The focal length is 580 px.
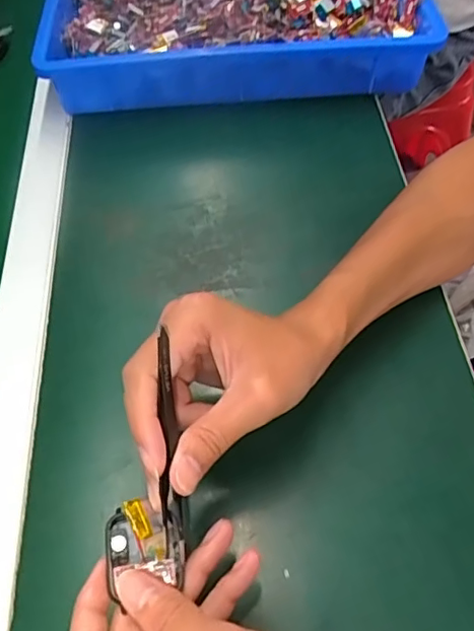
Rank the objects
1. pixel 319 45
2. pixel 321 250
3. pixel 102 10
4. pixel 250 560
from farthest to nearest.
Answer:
pixel 102 10
pixel 319 45
pixel 321 250
pixel 250 560

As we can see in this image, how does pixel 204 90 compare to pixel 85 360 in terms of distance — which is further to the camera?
pixel 204 90

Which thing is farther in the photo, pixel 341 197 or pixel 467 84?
pixel 467 84

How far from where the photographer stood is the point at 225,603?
286 mm

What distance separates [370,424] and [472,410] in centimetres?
6.6

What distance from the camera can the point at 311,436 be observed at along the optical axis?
378 mm

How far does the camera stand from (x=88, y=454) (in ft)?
1.224

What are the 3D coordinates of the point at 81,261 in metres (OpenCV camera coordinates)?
(-0.124, -0.043, 0.455)

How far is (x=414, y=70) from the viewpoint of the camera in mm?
540

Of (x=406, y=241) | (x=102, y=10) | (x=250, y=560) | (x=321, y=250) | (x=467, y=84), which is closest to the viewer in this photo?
(x=250, y=560)

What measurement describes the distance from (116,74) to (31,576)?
0.405m

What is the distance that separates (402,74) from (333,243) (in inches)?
8.00

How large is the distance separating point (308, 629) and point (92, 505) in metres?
0.143

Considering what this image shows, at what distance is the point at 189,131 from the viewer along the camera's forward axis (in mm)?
555

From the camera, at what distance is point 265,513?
0.354m

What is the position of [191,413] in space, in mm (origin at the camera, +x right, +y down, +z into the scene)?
(-25, 54, 317)

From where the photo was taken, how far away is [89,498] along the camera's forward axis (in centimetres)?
35.8

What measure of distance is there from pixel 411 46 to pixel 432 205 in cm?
20.2

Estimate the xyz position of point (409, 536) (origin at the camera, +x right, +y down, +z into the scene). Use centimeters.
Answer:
(10.1, 12.9, 34.4)

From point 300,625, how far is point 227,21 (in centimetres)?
52.5

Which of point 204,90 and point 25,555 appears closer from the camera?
point 25,555

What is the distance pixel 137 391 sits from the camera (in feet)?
0.920

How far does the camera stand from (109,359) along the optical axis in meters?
0.410
